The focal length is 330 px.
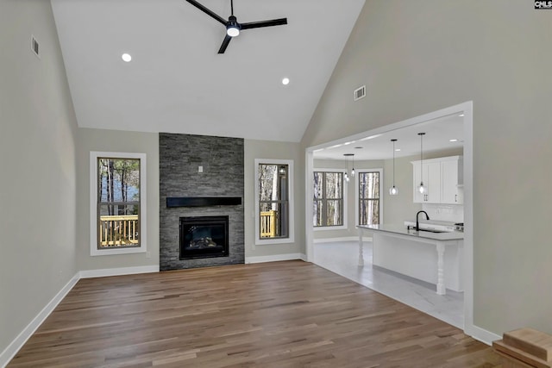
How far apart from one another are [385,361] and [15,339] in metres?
3.39

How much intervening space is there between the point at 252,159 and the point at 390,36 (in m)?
3.54

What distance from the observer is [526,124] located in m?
2.87

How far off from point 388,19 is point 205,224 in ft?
15.6

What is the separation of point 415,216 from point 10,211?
8.62 metres

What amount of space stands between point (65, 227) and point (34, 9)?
2867mm

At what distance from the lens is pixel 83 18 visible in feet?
14.2

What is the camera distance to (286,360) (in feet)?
9.39

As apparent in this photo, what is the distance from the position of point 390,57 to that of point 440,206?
507 centimetres

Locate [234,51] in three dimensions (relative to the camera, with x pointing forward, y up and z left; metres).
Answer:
(5.11, 2.09, 0.66)

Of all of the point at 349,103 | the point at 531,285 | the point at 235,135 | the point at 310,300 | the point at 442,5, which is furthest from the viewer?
the point at 235,135

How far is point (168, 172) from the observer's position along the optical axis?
6246mm

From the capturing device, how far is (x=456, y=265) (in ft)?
15.9

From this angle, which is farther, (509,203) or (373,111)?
(373,111)

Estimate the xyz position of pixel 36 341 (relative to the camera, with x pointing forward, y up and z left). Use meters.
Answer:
(3.25, -1.58, 2.40)

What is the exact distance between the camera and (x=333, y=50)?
18.1 feet

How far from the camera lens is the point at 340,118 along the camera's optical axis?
5.76 metres

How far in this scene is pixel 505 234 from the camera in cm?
304

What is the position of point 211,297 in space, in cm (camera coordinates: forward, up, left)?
(462, -162, 91)

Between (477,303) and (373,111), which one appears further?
(373,111)

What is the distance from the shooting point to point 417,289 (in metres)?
5.03

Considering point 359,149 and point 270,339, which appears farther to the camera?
point 359,149

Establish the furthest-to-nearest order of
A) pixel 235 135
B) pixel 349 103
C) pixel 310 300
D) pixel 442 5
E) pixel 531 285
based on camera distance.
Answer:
pixel 235 135
pixel 349 103
pixel 310 300
pixel 442 5
pixel 531 285
